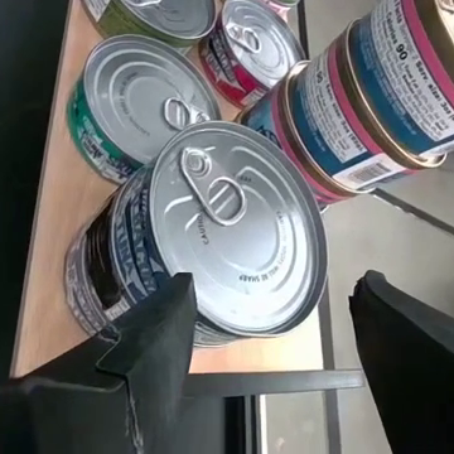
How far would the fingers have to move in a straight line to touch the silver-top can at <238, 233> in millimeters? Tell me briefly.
49 mm, roughly.
